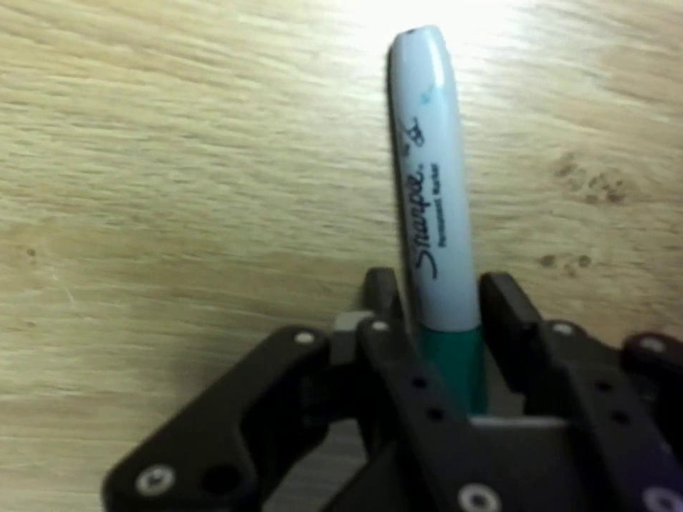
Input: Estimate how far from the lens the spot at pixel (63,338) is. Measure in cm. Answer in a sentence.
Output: In this image, the depth of the spot at pixel (63,338) is roughly 18.1 cm.
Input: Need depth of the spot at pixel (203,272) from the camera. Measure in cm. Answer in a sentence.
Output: The spot at pixel (203,272) sits 17.5 cm from the camera.
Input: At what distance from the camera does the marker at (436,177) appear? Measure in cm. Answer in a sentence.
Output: From the lens, the marker at (436,177) is about 15.1 cm away.
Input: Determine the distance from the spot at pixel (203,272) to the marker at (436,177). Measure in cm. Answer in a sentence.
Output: The straight-line distance between the spot at pixel (203,272) and the marker at (436,177) is 8.3 cm.
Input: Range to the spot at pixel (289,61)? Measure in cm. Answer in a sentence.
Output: The z-distance from the camera to the spot at pixel (289,61) is 15.6 cm.
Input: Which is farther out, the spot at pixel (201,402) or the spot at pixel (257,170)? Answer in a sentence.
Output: Of the spot at pixel (201,402) and the spot at pixel (257,170), the one with the larger depth is the spot at pixel (257,170).
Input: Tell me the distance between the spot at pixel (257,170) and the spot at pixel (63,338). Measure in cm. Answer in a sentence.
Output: In the real scene, the spot at pixel (257,170) and the spot at pixel (63,338) are separated by 9.1 cm, point to point.
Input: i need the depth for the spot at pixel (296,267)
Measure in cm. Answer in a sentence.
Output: The z-distance from the camera to the spot at pixel (296,267) is 17.4 cm.
